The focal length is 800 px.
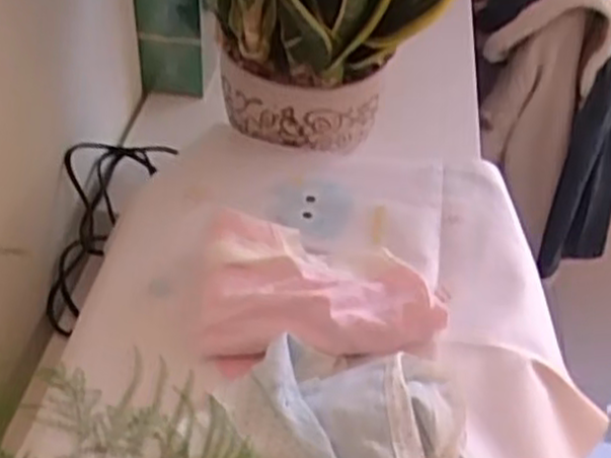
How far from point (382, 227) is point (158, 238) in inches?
6.81

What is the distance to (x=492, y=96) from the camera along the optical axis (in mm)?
1438

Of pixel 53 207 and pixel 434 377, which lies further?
pixel 53 207

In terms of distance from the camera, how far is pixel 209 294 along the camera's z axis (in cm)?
53.2

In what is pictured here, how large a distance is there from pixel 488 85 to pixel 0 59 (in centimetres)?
97.4

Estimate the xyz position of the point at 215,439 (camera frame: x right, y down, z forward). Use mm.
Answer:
(-42, 97, 362)

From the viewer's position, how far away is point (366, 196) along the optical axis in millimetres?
666

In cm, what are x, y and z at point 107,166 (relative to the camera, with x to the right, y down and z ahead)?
(-19.8, -6.2, 80.7)

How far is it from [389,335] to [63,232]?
35.9cm

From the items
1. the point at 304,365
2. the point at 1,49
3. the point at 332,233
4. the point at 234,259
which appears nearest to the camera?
the point at 304,365

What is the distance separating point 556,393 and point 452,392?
0.099m

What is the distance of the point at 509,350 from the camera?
0.515 meters

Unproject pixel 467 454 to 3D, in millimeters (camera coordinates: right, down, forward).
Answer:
(92, 128, 444)

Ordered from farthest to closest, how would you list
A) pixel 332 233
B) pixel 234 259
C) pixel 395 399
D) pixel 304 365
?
pixel 332 233 > pixel 234 259 > pixel 304 365 > pixel 395 399

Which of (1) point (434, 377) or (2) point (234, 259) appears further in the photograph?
(2) point (234, 259)

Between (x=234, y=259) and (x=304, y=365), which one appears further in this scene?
(x=234, y=259)

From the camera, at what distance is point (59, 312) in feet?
2.390

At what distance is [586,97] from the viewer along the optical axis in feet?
4.676

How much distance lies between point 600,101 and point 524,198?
25.4 centimetres

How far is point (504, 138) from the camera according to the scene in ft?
4.961

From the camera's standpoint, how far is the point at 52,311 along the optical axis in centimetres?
72.5

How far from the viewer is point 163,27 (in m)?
0.887

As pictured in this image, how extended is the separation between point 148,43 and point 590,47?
83.0cm
